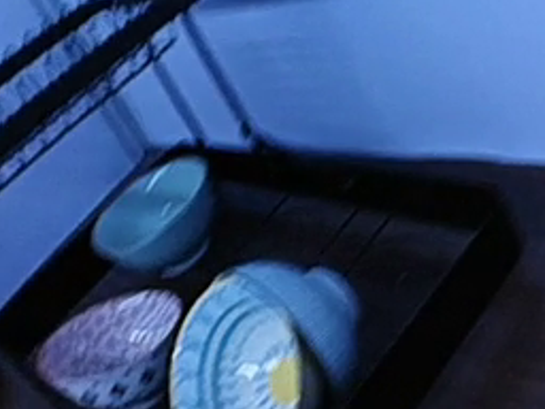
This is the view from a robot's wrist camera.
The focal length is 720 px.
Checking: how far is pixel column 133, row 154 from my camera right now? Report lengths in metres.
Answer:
1.004
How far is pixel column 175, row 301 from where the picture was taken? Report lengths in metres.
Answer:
0.550
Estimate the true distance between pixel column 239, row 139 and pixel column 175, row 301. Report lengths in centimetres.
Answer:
32.6
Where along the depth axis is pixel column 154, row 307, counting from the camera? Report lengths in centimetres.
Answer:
56.4
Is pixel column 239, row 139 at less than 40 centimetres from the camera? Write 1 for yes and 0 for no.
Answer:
0
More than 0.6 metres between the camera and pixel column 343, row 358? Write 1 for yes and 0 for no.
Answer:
0
